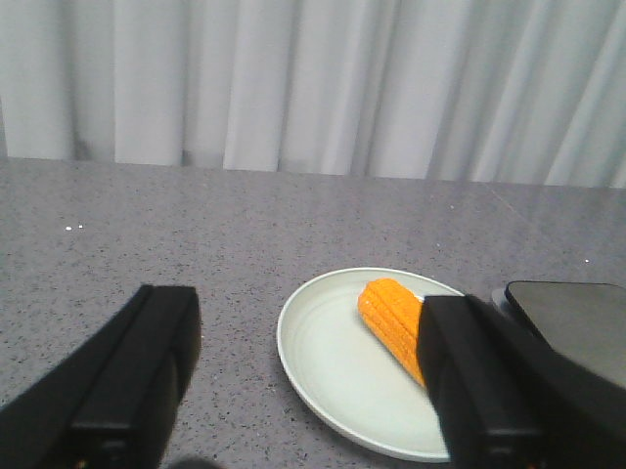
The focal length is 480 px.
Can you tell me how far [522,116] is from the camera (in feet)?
2.45

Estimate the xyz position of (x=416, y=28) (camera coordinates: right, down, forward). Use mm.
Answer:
(140, -252, 659)

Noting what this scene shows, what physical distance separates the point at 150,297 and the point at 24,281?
399 mm

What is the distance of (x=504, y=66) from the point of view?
0.70 m

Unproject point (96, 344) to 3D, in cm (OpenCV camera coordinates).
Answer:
(-3.9, 2.4, 8.6)

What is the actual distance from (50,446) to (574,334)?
1.463 ft

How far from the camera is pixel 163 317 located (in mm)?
96

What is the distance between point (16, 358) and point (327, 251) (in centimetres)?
30.3

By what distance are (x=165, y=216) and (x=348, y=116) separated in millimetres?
294

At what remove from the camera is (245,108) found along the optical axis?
26.24 inches

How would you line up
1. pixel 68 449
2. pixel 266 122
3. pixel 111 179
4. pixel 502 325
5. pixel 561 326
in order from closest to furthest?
pixel 68 449
pixel 502 325
pixel 561 326
pixel 111 179
pixel 266 122

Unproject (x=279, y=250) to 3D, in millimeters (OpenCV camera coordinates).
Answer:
(-38, 42, 526)

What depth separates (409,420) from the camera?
34.1cm

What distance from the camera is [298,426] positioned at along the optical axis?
13.01 inches

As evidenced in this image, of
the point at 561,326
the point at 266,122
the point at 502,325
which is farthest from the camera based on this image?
the point at 266,122

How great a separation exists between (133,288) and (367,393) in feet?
0.75

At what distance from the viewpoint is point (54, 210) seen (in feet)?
1.79

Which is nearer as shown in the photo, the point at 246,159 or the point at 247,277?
the point at 247,277

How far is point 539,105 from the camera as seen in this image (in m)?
0.73

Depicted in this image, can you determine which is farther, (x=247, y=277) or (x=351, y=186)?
(x=351, y=186)

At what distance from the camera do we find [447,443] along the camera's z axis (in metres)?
0.09

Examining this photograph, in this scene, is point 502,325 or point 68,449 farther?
point 502,325

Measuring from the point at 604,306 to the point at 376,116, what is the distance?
0.39 m
